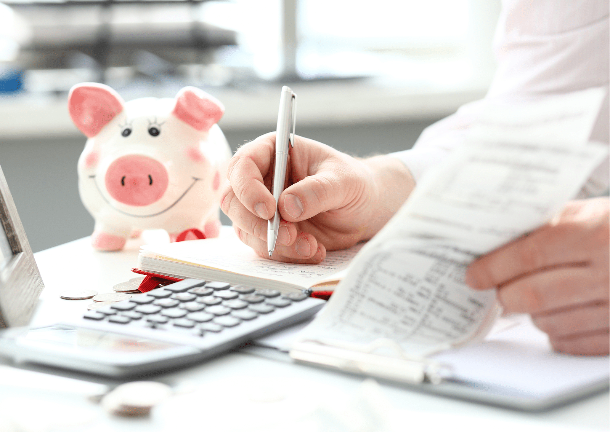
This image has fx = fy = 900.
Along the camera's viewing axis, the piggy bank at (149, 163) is 70.8 centimeters out.
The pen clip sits 68.0 centimeters from the camera.
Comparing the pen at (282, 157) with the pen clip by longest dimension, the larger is the pen.
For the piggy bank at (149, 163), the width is 14.9 centimeters.
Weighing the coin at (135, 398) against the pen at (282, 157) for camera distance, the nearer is the coin.
